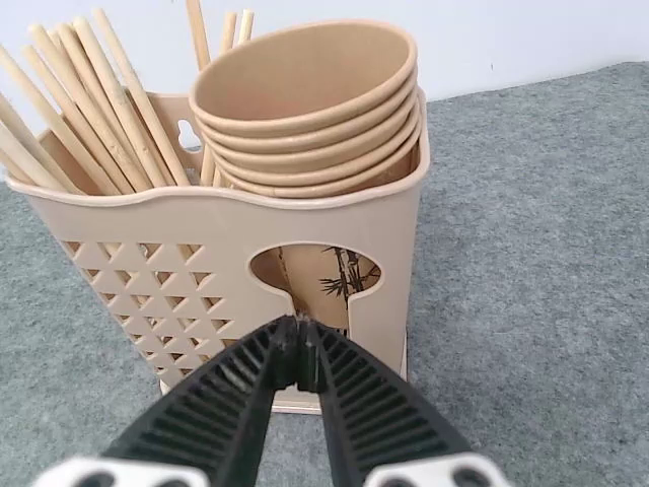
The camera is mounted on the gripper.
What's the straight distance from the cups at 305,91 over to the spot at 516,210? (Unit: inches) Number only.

7.9

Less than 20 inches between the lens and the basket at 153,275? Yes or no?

yes

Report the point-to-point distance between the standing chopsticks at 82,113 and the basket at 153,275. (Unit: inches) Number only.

2.6

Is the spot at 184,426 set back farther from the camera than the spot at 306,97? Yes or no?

no

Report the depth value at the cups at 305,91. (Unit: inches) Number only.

7.0

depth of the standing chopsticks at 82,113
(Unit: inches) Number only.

6.9

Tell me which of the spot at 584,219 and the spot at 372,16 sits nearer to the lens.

spot at 584,219

